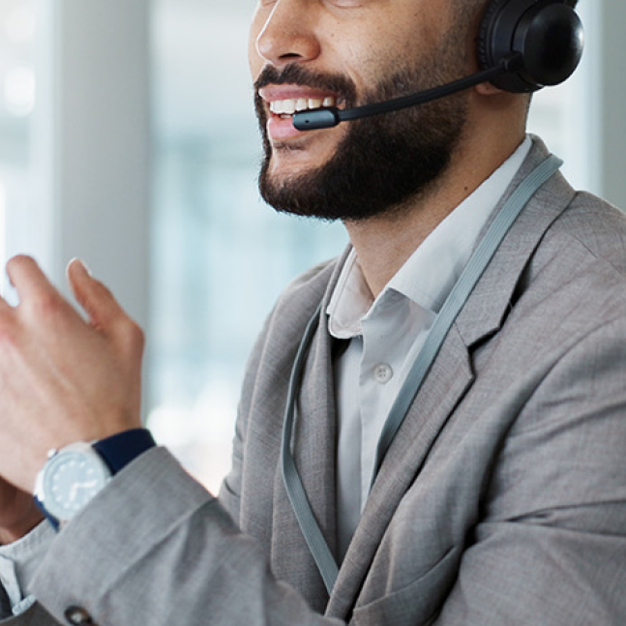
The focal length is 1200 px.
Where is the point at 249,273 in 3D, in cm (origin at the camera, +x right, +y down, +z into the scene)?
(-11, -7, 205)

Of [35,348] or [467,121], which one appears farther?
[467,121]

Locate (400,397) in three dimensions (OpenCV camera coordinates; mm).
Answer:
(66, 63, 910)

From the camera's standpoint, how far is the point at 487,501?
807mm

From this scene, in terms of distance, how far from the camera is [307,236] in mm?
2051

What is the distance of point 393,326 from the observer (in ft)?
3.44

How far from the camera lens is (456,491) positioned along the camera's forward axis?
0.80 meters

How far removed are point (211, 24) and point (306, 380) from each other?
104cm

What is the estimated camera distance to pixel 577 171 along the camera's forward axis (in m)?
1.57

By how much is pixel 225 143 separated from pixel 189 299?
0.27 metres

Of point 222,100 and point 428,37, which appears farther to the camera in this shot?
point 222,100

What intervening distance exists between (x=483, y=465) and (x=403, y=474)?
0.30 feet

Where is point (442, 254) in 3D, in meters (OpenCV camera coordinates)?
(0.11, -0.05, 1.02)

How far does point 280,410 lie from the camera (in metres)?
1.09

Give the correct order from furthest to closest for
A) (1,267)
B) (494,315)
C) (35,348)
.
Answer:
(1,267) → (494,315) → (35,348)

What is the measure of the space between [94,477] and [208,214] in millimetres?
1344

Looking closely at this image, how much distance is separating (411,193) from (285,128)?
0.12 metres

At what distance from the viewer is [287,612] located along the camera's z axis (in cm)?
70

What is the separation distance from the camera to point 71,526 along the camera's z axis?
675mm

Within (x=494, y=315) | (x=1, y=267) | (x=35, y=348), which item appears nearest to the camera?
(x=35, y=348)

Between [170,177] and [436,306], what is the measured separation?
1011mm

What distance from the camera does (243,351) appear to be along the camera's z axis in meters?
2.05

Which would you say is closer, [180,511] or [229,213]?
[180,511]
